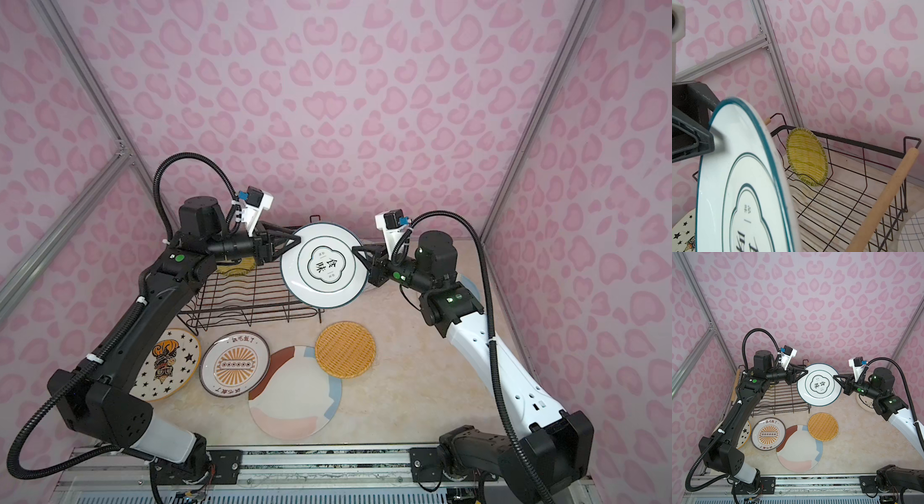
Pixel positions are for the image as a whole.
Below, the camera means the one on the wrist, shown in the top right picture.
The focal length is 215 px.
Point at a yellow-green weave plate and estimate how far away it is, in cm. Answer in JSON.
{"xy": [807, 157], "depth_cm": 67.0}
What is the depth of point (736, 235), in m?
0.16
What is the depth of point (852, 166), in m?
0.69
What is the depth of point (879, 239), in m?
0.48
